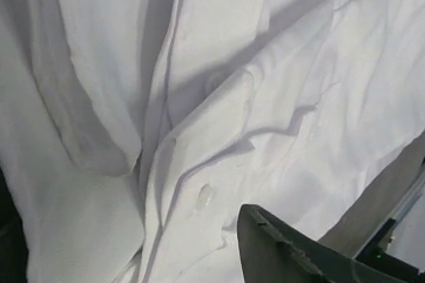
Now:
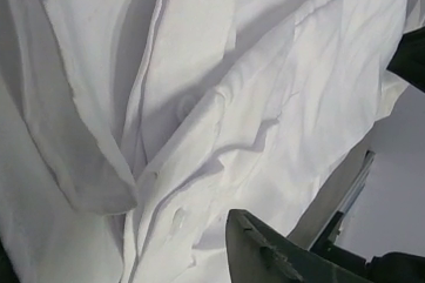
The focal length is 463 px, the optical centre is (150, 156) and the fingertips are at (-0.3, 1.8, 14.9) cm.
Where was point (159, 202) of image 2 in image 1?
[182, 174]
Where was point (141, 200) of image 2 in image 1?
[161, 166]
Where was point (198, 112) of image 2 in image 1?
[225, 88]
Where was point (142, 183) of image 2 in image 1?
[163, 150]
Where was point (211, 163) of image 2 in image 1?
[242, 144]
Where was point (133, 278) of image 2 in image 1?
[156, 250]
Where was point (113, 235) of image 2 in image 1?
[134, 200]
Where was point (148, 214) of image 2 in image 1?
[171, 184]
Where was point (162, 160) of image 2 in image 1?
[183, 129]
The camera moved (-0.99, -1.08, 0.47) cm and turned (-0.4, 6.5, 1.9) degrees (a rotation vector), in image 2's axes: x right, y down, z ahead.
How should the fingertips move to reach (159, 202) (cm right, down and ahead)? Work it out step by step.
In image 1: (182, 174)
Lens distortion: small
Without the rotation = (182, 174) rotated by (0.4, -6.5, -1.9) degrees = (130, 171)
Disparity in y = 171 - 202 = -31 px
Pixels from centre = 171 - 156 = 15 px
Depth = (focal length * move down - pixels from centre * move ahead) / disparity = (463 * (-1.08) - 15 * 0.47) / (-31) = (-500.04 - 7.05) / (-31) = -507.09 / (-31) = 16.4 cm
Right of the camera = (x - centre x) * depth / focal length = (159 - 150) * 16.4 / 463 = 0.3 cm
Down from the camera = (y - centre y) * depth / focal length = (202 - 156) * 16.4 / 463 = 1.6 cm
Offset = (right, down, depth) - fingertips = (0.3, 1.6, 16.4) - (-0.3, 1.8, 14.9) = (0.6, -0.2, 1.5) cm
If I closed now, would that point be between the fingertips? maybe
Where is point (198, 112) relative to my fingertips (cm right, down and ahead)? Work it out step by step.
In image 1: (225, 88)
Lens distortion: small
Without the rotation = (225, 88) rotated by (0.4, -6.5, -1.9) degrees = (170, 84)
Disparity in x = 170 - 198 = -28 px
Pixels from centre = 170 - 150 = 20 px
Depth = (focal length * move right - pixels from centre * move ahead) / disparity = (463 * (-0.99) - 20 * 0.47) / (-28) = (-458.37 - 9.4) / (-28) = -467.77 / (-28) = 16.7 cm
Right of the camera = (x - centre x) * depth / focal length = (198 - 150) * 16.7 / 463 = 1.7 cm
Down from the camera = (y - centre y) * depth / focal length = (112 - 156) * 16.7 / 463 = -1.6 cm
Offset = (right, down, depth) - fingertips = (1.7, -1.6, 16.7) - (-0.3, 1.8, 14.9) = (2.0, -3.4, 1.8) cm
If I closed now, would that point be between the fingertips? no
